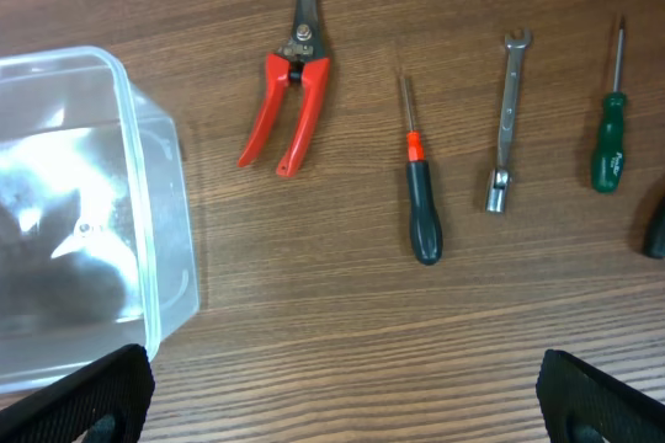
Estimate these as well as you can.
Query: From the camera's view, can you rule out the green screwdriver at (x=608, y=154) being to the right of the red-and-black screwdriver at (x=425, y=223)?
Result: no
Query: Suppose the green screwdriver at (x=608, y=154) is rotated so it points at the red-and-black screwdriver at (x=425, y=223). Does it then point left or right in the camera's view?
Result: left
